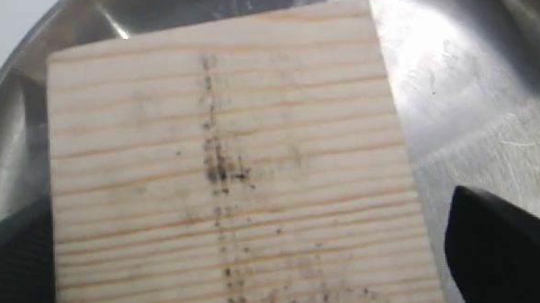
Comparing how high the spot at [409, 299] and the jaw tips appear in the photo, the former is lower.
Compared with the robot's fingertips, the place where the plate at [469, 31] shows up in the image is higher.
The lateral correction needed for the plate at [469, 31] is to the right.
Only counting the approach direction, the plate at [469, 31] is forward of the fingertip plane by 3.5 in.
